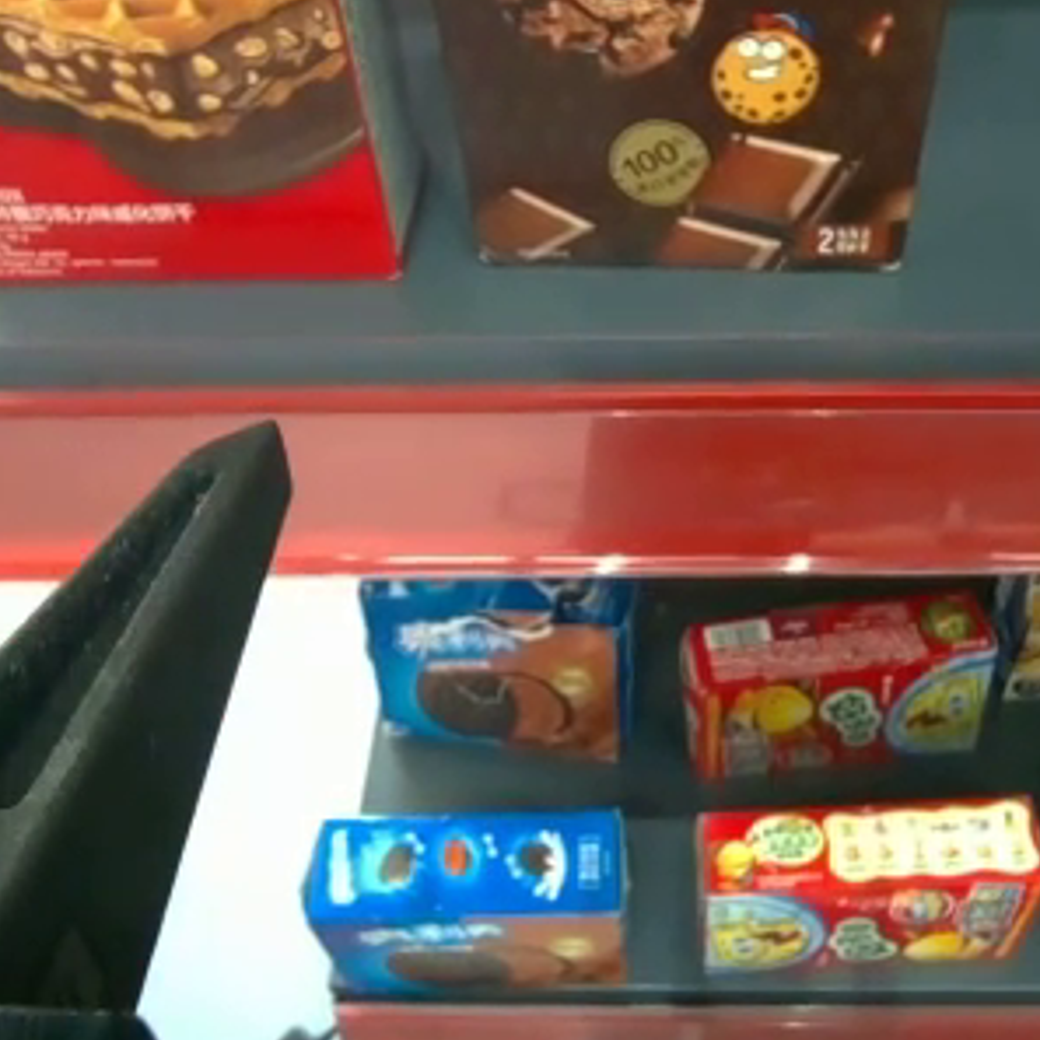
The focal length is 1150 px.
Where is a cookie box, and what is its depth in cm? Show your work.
Location: (677, 71)
Edge pixels: (449, 82), (933, 82)
Apparent span = 933 - 449 = 484 px
Real span ≈ 8.7 cm
Depth = focal length · real span / apparent span = 1150 · 8.7 / 484 = 20.7 cm
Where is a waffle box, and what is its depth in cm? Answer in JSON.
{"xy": [96, 71], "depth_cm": 20.5}
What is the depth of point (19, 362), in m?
0.230
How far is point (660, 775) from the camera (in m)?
0.579
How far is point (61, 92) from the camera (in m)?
0.208
